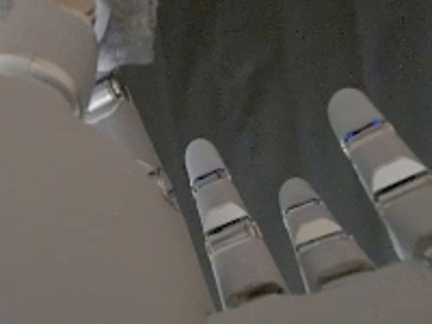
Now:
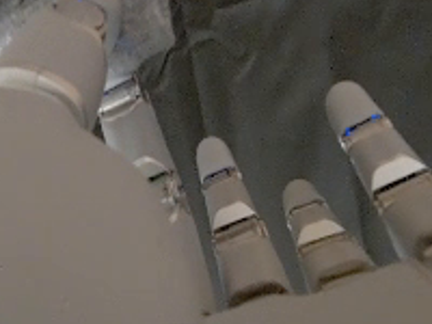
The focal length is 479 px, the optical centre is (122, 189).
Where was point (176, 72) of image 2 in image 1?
out of view
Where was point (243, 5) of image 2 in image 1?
out of view
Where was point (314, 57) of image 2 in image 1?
out of view
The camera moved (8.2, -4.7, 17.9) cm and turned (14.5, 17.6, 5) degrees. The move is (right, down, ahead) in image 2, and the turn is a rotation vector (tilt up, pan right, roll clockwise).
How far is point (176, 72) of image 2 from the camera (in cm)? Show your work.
In image 1: out of view, so can't triangulate
Depth: about 41.9 cm
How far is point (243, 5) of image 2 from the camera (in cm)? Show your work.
In image 1: out of view, so can't triangulate
Depth: about 39.2 cm
